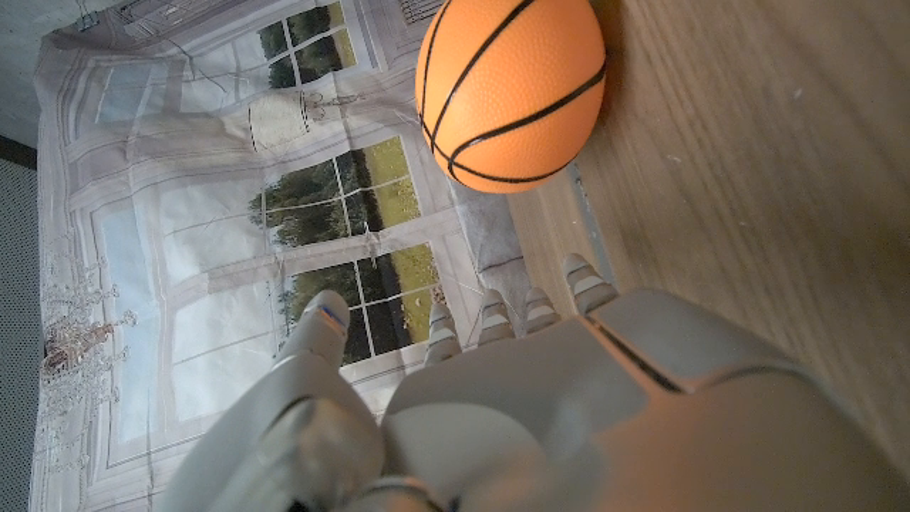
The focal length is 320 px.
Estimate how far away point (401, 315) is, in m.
0.490
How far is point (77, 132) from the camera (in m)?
0.586
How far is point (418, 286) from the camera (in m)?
0.508
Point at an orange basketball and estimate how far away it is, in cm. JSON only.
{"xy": [514, 56], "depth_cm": 14.7}
